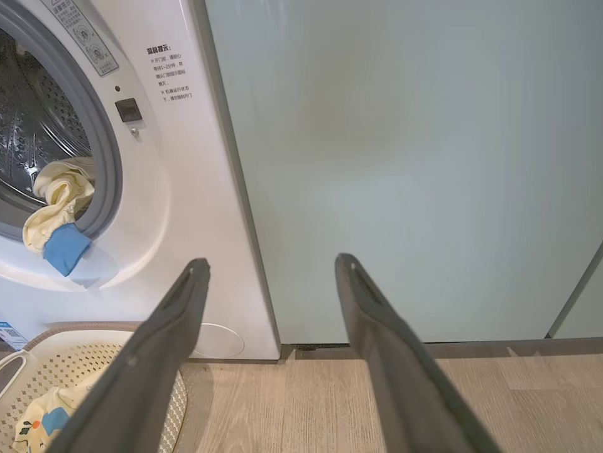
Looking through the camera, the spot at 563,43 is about 26.0 centimetres away.
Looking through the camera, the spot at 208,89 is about 28.2 centimetres away.
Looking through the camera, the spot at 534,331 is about 49.3 centimetres away.
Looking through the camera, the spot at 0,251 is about 44.8 centimetres away.
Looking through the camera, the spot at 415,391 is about 6.5 centimetres away.
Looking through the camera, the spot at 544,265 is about 41.0 centimetres away.
